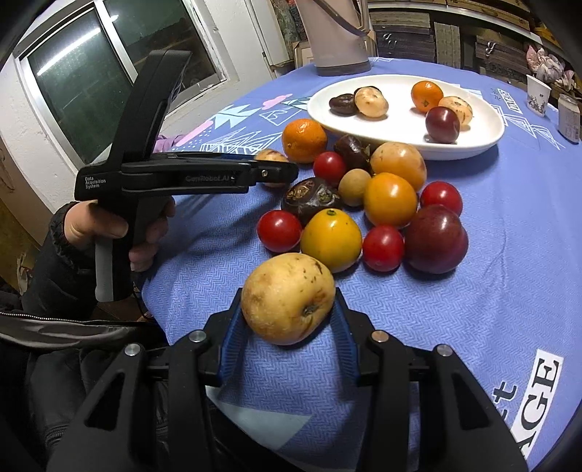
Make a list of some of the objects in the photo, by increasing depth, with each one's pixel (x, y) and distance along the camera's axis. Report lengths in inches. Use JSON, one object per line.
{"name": "red cherry tomato", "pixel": [383, 246], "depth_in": 4.7}
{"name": "red cherry tomato", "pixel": [444, 194], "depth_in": 4.7}
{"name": "yellow orange fruit", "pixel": [331, 237], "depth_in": 4.8}
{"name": "yellow orange fruit", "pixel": [389, 199], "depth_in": 4.9}
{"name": "yellow orange fruit", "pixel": [403, 160], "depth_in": 5.2}
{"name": "red cherry tomato", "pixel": [279, 231], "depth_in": 5.7}
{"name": "red cherry tomato", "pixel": [329, 166], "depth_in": 6.8}
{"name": "yellow orange fruit", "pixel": [426, 95], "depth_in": 7.7}
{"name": "yellow orange fruit", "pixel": [303, 139], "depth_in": 7.9}
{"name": "white oval plate", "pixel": [402, 123], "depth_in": 8.6}
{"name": "dark brown date", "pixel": [343, 104], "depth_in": 9.7}

